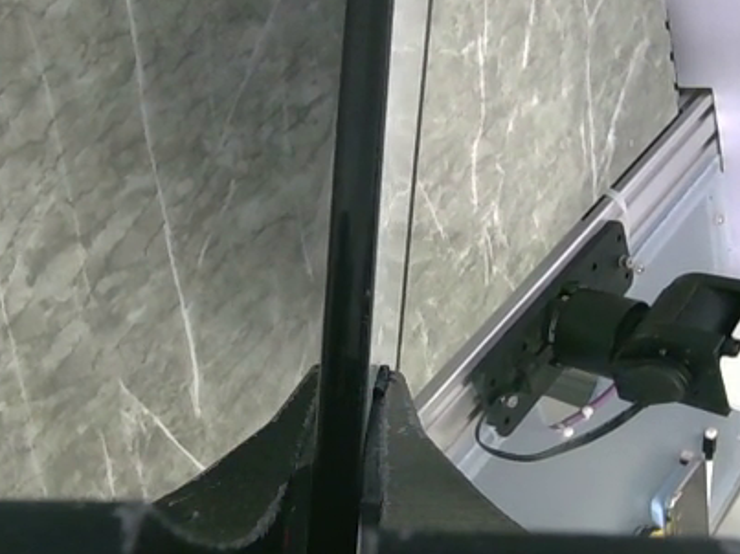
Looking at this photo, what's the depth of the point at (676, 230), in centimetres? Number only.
67.7

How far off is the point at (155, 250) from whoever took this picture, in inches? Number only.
13.1

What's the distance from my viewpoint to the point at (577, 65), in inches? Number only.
20.8

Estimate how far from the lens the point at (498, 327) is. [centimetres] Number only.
51.5

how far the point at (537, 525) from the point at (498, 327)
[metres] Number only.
0.201

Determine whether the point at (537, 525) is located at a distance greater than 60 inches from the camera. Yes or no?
No

